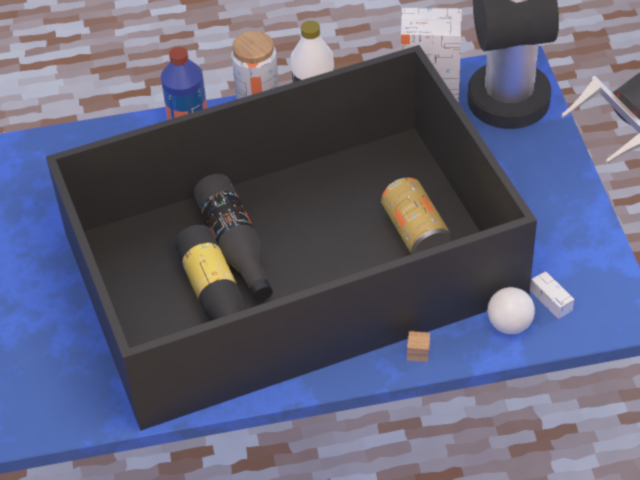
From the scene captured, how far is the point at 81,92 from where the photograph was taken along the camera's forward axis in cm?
361.6

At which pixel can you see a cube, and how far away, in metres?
[418,346], 2.101 metres

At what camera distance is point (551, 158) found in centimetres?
237.3

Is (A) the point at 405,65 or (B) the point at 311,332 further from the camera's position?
(A) the point at 405,65

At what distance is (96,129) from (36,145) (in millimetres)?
101

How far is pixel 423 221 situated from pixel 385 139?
0.830 feet

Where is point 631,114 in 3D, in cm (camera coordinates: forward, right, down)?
(201.5, 42.2, -17.0)

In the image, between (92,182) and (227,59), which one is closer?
(92,182)

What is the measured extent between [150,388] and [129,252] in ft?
1.094

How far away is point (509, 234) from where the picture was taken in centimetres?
206.1

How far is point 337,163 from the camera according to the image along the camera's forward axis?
2.381 meters

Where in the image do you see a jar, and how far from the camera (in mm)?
[254, 63], 2366 mm

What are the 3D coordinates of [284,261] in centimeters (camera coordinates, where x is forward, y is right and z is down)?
(225.0, -5.4, 3.3)

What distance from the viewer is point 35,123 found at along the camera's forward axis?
355.1 centimetres

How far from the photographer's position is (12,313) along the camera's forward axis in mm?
2209

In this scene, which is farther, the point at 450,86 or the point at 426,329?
the point at 450,86

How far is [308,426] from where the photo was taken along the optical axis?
294.9 cm

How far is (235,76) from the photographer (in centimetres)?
240.8

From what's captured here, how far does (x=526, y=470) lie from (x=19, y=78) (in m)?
1.623
